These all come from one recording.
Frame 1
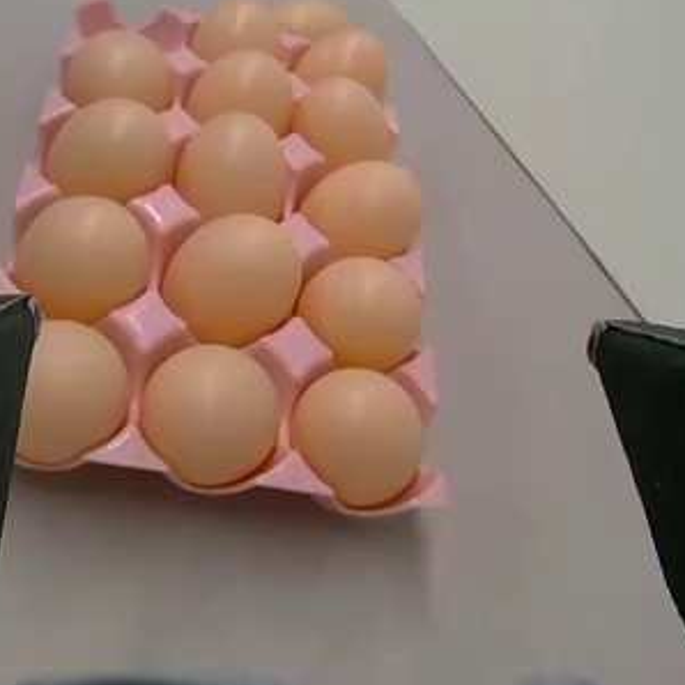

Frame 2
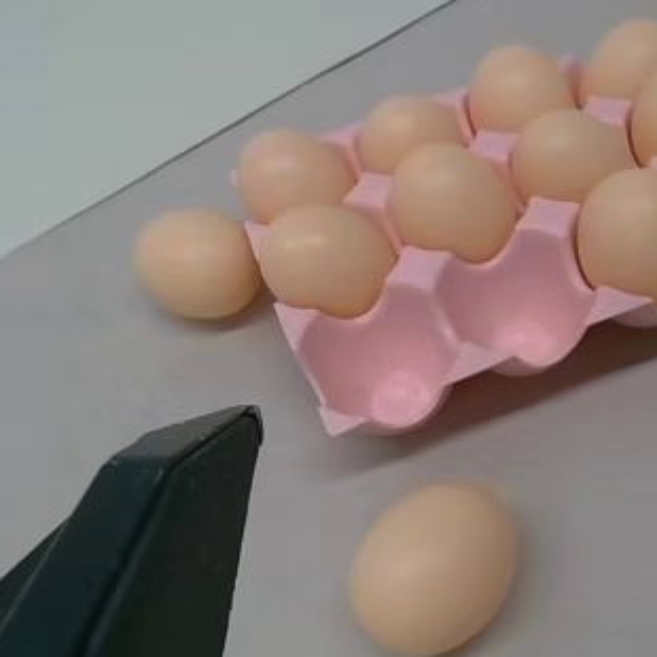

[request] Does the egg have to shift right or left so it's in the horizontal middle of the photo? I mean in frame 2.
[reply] left
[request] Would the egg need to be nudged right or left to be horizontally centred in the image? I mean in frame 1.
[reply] right
